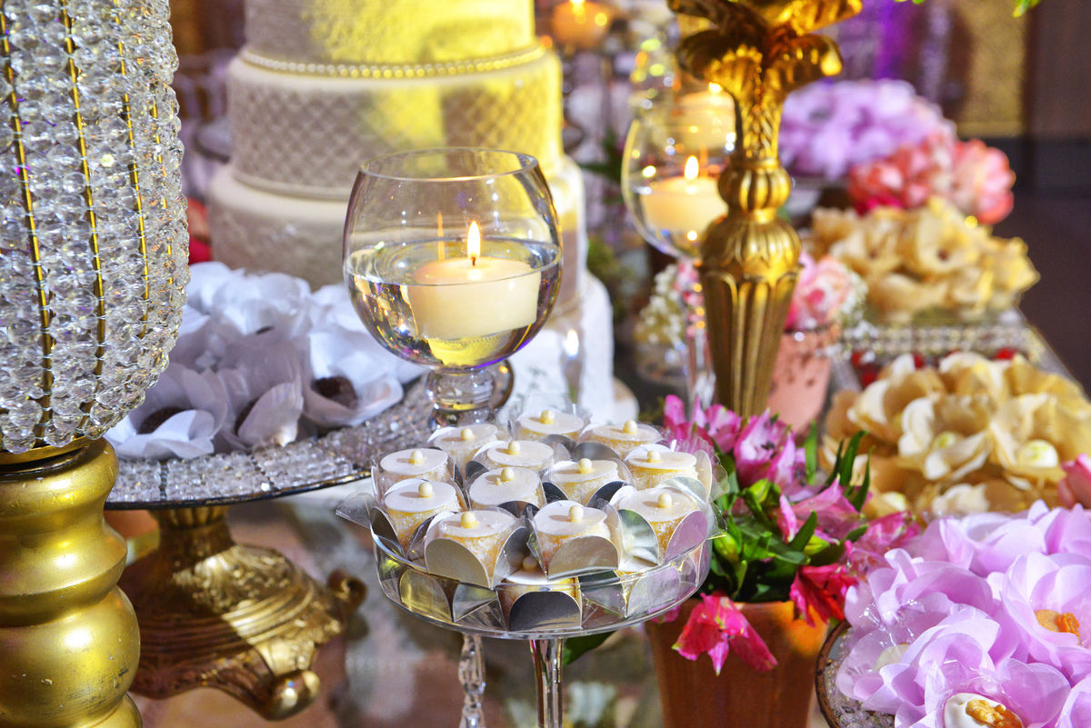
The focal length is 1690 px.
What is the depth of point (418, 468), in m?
0.82
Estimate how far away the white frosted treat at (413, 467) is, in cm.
83.8
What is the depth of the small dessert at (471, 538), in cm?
79.3
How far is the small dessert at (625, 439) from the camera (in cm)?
90.8
